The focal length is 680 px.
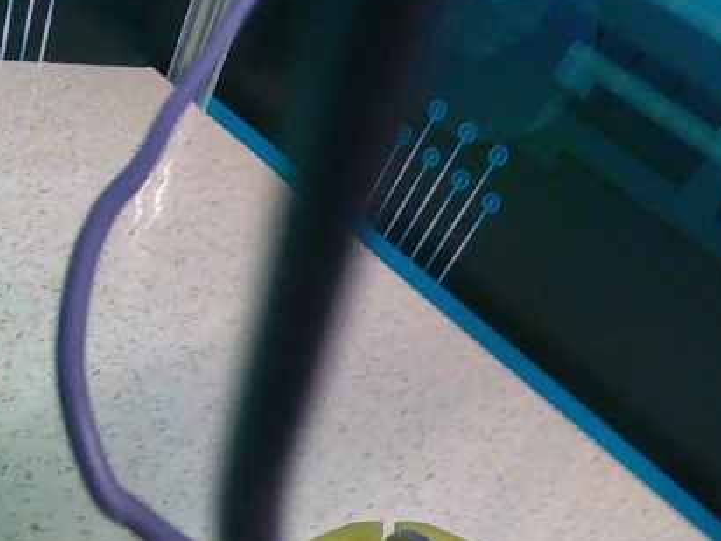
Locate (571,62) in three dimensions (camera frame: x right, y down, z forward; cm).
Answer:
(17.3, -17.0, 56.1)

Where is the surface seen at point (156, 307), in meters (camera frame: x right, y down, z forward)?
(-0.132, 0.024, 0.444)

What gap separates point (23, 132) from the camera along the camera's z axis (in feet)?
1.759

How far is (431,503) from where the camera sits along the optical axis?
0.411 metres

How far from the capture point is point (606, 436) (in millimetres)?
580

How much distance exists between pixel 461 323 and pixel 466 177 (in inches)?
5.27

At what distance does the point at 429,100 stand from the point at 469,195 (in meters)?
0.095

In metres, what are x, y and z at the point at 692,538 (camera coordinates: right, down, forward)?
(0.255, 0.205, 0.501)

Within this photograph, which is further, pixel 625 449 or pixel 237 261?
pixel 625 449

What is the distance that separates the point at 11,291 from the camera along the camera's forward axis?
1.308ft

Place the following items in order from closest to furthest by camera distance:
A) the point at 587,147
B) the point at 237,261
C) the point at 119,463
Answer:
the point at 119,463
the point at 237,261
the point at 587,147

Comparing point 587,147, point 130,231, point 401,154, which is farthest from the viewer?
point 401,154

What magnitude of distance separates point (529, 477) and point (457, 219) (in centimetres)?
26.0

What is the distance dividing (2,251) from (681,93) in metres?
0.490

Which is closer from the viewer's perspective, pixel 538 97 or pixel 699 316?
pixel 699 316

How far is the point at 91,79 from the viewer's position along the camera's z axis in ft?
2.162

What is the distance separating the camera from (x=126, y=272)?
0.458 meters

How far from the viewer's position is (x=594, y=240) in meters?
0.575

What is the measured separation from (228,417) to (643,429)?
14.81 inches

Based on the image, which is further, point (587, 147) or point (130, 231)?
point (587, 147)

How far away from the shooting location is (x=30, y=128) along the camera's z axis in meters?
0.544

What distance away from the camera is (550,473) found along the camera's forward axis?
1.604 ft

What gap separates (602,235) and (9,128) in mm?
480
